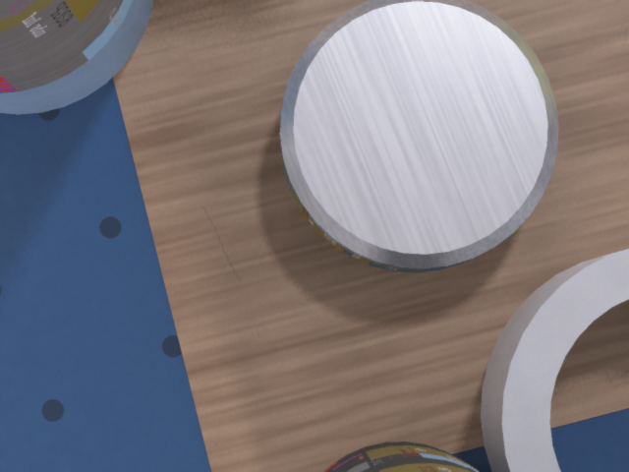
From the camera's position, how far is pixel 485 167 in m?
0.445

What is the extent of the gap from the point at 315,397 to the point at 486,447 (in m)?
0.057

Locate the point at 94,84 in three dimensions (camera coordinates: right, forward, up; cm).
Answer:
(-7.0, 47.1, 4.8)

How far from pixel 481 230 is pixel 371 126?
0.046 m

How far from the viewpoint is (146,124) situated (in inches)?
18.87

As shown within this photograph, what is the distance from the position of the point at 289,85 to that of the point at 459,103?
5.2 centimetres

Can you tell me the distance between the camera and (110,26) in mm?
431

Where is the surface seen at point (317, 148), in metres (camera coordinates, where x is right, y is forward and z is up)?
(0.001, 0.444, 0.026)

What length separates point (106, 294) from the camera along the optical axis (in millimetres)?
476

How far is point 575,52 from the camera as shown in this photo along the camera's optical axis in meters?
0.483

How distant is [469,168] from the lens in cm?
44.5

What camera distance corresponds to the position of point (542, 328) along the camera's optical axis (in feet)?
1.406

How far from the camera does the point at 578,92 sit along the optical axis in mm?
482

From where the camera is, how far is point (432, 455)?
414 millimetres

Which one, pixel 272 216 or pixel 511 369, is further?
pixel 272 216

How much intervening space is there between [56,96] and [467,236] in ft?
0.443

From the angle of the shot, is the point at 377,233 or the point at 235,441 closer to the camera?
the point at 377,233

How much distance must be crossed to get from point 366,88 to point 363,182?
0.093 ft

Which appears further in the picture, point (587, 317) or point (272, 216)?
point (272, 216)

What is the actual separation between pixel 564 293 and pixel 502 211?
3.2 centimetres

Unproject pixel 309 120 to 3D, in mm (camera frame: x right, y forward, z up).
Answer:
(-2, 445, 35)
